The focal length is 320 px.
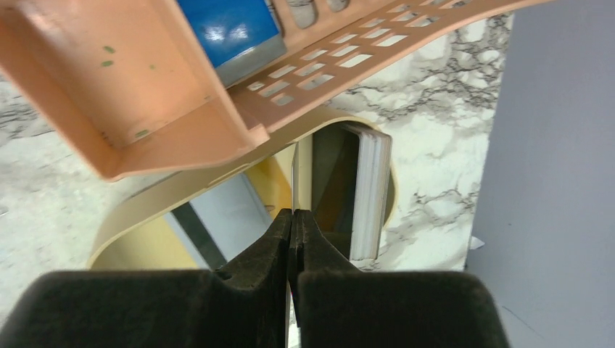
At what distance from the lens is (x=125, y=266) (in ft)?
0.643

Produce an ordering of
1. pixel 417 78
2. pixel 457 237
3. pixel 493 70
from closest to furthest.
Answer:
pixel 417 78 → pixel 493 70 → pixel 457 237

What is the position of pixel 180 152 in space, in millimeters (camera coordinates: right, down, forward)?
(-57, -10, 138)

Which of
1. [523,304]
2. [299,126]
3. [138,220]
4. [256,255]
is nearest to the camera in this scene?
[256,255]

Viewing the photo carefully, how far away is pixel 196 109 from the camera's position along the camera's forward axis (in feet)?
0.586

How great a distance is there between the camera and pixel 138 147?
0.555ft

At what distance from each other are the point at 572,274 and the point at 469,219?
112mm

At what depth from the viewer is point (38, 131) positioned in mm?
158

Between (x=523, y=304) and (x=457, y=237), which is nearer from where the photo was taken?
(x=457, y=237)

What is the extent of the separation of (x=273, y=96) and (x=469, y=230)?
12.07 inches

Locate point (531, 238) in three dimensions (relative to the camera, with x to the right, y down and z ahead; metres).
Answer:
(0.252, 0.071, 0.354)

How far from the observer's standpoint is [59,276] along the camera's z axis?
3.4 cm

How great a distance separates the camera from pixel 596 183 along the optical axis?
28.0cm

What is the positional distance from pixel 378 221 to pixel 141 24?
0.172 meters

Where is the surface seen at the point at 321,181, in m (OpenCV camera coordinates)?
(0.009, 0.004, 0.230)

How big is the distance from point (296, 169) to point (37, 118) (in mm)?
146

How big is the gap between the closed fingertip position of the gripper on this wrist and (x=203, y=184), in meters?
0.052

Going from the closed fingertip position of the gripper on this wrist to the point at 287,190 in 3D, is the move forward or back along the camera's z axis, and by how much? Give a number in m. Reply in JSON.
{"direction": "forward", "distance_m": 0.078}

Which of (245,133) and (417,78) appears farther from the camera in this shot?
(417,78)

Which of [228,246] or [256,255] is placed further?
[228,246]

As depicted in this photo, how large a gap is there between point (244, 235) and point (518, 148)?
30.7cm

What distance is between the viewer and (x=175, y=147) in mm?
145

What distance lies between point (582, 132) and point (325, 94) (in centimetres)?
28.9

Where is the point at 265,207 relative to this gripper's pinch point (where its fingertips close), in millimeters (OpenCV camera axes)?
(-25, 4, 74)

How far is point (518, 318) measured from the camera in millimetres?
394

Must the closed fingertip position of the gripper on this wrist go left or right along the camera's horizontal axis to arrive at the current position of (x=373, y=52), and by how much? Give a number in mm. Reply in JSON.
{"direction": "right", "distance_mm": 35}

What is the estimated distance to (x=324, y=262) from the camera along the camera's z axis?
8.4cm
